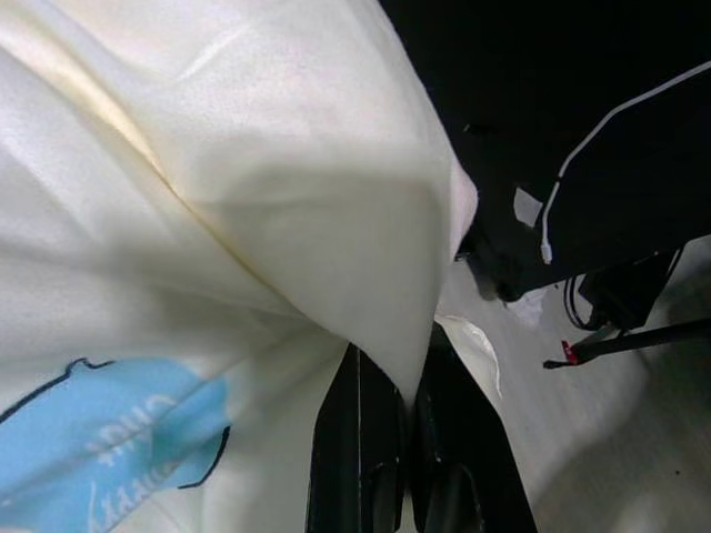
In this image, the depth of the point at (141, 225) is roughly 8.6 cm.
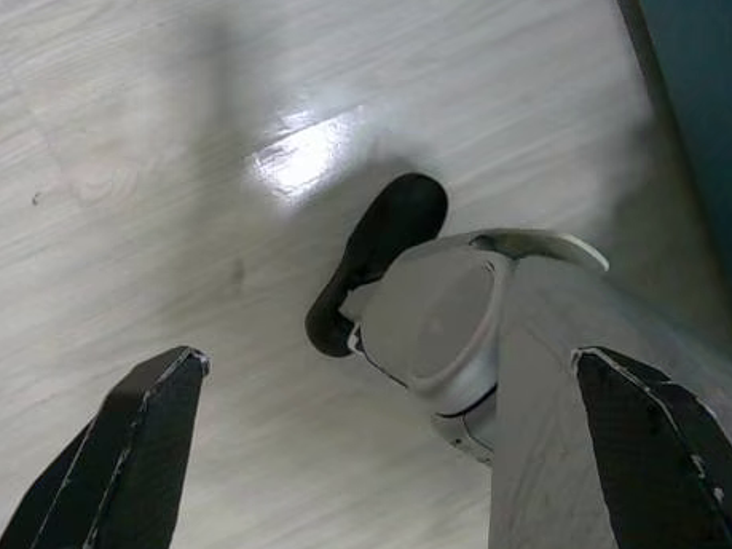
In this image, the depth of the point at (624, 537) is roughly 9.6 cm.
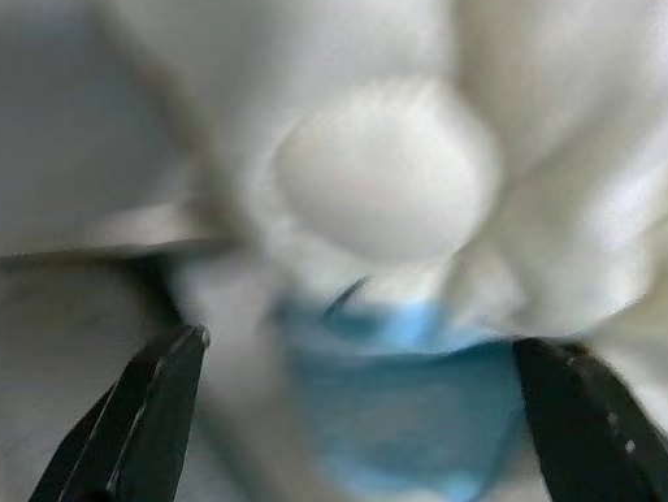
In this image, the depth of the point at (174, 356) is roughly 9.0 cm.
